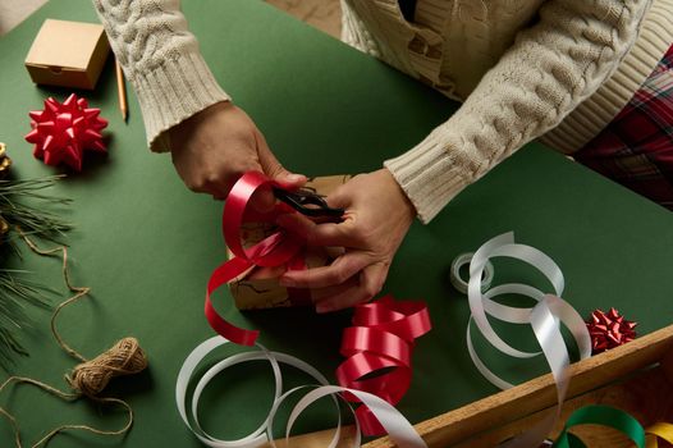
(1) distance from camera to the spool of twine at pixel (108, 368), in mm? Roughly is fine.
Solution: 947 mm
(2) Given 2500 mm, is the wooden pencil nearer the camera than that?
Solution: yes
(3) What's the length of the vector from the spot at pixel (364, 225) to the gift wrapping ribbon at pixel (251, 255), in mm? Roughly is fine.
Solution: 121 mm
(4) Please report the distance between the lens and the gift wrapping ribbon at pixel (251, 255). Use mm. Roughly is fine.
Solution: 969 mm
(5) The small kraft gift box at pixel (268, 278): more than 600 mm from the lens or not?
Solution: yes
